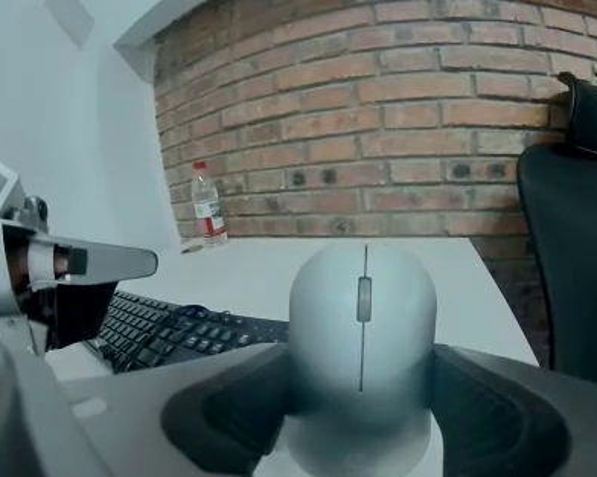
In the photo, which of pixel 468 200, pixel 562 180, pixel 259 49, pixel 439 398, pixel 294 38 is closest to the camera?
pixel 439 398

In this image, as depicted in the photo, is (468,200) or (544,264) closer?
(544,264)

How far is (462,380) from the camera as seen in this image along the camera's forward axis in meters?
0.055

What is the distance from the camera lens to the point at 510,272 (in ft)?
1.253

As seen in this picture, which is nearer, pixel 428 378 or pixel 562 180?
pixel 428 378

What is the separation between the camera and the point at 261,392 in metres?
0.072

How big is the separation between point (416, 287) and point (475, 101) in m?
0.476

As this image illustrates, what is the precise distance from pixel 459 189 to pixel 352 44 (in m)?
0.387

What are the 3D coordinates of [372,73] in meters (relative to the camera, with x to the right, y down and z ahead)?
(0.134, -0.344, 0.400)

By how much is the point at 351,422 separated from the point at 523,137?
546 mm

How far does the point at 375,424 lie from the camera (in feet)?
0.227

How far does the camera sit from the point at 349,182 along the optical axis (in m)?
0.498

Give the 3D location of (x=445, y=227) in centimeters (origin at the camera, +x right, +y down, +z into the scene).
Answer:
(31.5, -2.4, 42.9)

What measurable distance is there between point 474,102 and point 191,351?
0.596 metres

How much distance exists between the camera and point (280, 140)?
1.776 feet

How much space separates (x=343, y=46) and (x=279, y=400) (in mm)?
581

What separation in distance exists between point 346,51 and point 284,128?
22.3 centimetres

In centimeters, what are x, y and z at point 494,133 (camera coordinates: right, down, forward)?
(37.1, -21.7, 32.2)

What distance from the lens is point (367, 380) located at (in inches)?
2.83

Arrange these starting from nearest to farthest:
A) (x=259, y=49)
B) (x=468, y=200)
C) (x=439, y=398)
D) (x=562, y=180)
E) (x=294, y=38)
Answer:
(x=439, y=398), (x=562, y=180), (x=468, y=200), (x=294, y=38), (x=259, y=49)

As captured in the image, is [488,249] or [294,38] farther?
[294,38]

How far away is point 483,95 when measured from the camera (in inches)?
12.18

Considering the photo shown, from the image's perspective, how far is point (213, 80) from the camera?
0.574 metres
